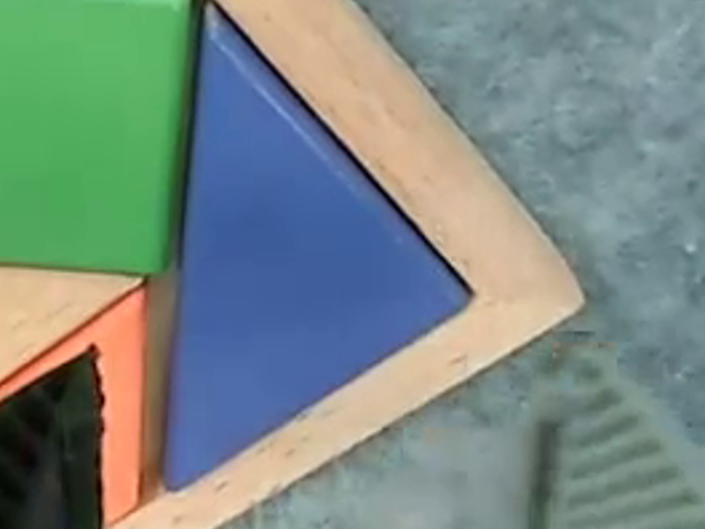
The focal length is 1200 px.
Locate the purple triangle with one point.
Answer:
(289,252)

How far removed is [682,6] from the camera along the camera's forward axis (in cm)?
13.5

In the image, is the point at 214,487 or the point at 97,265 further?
the point at 214,487

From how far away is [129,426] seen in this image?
15.4 cm

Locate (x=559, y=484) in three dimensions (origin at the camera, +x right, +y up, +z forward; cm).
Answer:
(1.7, -1.8, 10.6)

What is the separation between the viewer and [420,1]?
0.133m

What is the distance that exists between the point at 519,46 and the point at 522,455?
0.060 metres

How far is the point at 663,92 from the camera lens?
0.463ft

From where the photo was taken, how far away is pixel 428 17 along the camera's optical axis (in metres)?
0.134

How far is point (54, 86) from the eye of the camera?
124 millimetres

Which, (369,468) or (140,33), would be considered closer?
(140,33)

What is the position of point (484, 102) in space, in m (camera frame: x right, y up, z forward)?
(0.015, 0.018, 0.140)

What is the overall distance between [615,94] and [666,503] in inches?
2.13

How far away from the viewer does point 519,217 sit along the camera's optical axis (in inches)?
5.58

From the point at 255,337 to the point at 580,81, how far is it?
4.8 centimetres

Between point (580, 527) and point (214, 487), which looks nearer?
point (580, 527)

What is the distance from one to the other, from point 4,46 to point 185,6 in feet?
0.064

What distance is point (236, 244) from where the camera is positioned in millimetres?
139
